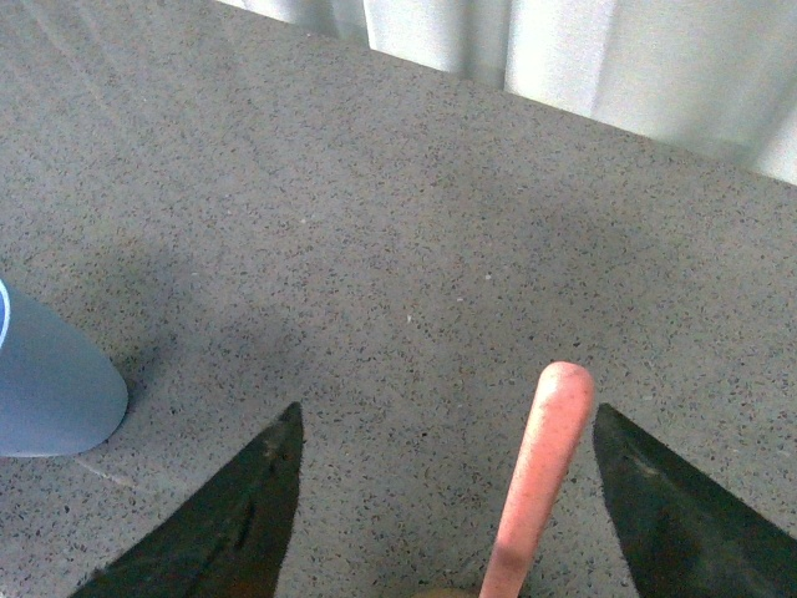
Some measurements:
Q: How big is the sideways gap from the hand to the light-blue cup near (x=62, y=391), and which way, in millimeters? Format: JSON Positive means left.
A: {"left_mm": 171}
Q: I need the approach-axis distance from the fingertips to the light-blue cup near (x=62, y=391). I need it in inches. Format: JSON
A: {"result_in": 4.3}
